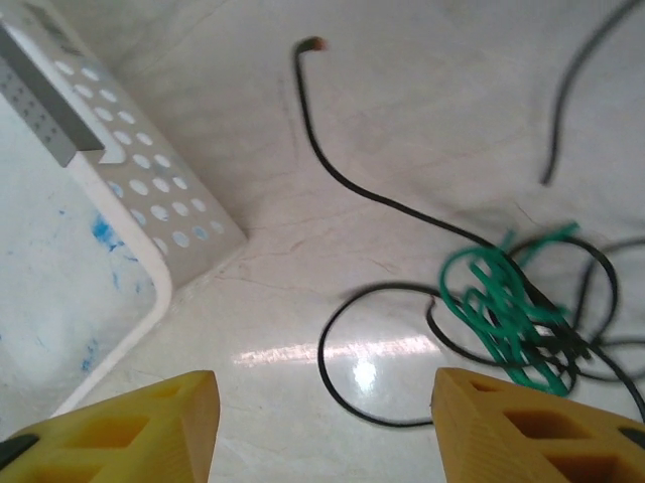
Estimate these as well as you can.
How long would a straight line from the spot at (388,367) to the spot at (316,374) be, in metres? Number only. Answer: 0.043
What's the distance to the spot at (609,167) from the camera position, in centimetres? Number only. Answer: 16.4
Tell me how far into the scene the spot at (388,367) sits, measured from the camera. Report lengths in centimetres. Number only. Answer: 21.8
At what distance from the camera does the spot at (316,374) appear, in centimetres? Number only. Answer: 23.3
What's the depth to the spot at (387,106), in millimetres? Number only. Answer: 185
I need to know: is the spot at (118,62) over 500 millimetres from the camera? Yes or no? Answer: no
